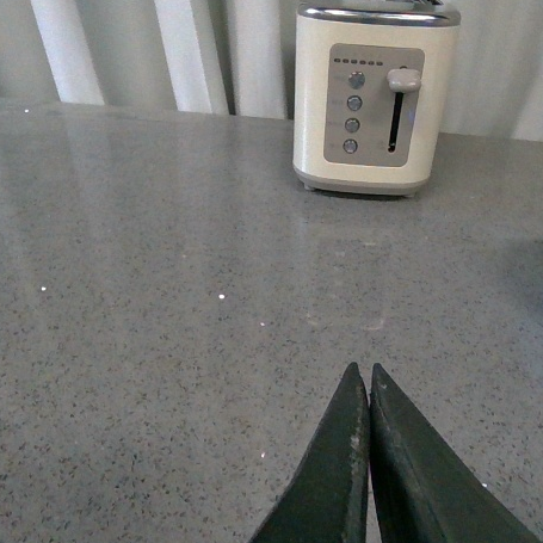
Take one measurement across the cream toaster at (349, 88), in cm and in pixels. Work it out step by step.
Real size ~ 14.4 cm
Endpoints: (295, 86), (444, 94)
Apparent size = sqrt((444 - 295)**2 + (94 - 86)**2) = 149 px
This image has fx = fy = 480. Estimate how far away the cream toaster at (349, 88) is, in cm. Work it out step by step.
Distance from the camera = focal length * real size / apparent size = 480 * 14.4 / 149 = 46.4 cm
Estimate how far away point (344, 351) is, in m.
0.33
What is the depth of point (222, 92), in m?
0.76
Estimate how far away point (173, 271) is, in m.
0.40
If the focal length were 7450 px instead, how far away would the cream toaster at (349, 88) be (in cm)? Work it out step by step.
Distance from the camera = focal length * real size / apparent size = 7450 * 14.4 / 149 = 720.0 cm
